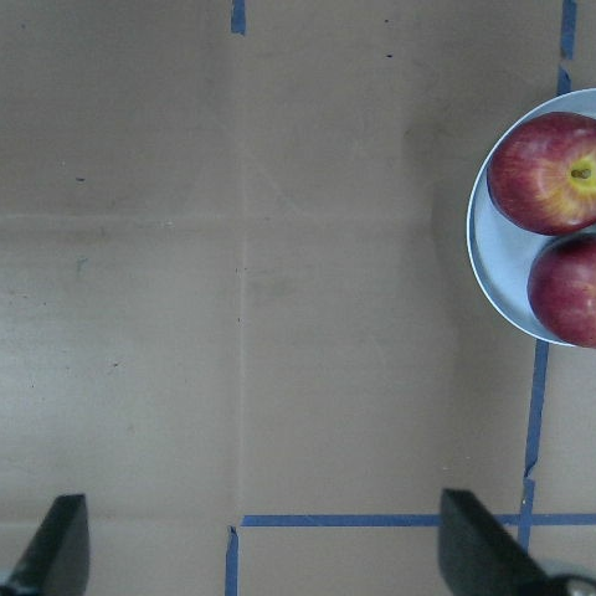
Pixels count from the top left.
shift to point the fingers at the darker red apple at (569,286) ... 22.0 cm to the right; 4.3 cm up
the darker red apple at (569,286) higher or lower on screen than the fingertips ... higher
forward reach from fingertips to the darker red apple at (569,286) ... 23.0 cm
